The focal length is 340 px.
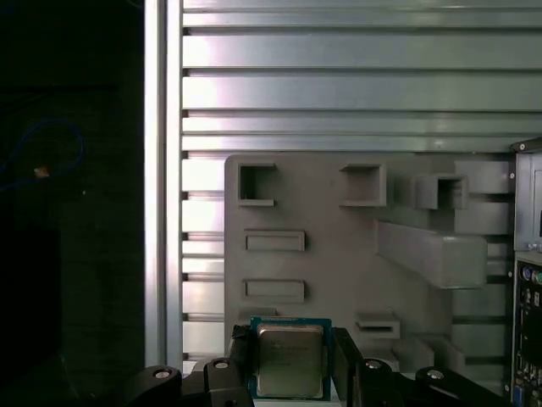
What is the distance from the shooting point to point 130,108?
3.848 ft

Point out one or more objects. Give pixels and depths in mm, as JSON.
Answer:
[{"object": "grey moulded plate", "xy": [339, 254], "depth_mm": 317}]

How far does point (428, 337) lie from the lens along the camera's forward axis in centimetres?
31.6

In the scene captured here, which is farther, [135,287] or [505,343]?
[135,287]

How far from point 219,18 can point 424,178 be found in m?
0.24

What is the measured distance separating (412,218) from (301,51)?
191 millimetres

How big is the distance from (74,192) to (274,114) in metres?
1.12

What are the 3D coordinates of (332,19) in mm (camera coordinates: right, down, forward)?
(59, -181, 320)

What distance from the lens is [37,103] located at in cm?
117.9

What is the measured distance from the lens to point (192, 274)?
12.98 inches

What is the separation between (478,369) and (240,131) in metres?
0.33

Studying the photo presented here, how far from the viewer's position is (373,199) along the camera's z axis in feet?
0.94

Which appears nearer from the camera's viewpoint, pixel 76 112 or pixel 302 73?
pixel 302 73

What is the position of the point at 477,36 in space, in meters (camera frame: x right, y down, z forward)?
(0.197, -0.163, 0.317)

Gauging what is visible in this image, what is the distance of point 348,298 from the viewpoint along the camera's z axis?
1.045 feet

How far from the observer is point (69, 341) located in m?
1.19

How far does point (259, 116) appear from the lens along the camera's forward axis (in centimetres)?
32.5

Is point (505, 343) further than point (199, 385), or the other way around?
point (505, 343)
